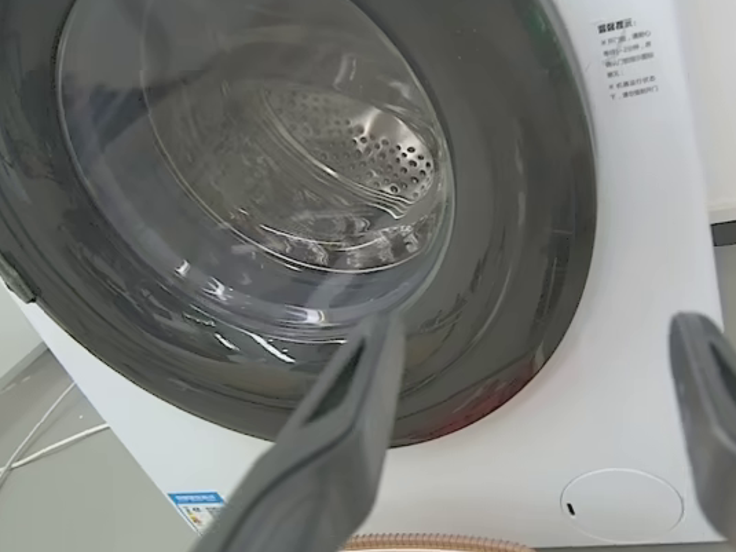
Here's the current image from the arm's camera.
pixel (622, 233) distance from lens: 44.2 cm
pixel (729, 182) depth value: 96.0 cm
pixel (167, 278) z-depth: 62.2 cm
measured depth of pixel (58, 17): 50.4 cm
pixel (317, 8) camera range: 44.1 cm
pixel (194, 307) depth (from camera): 62.1 cm
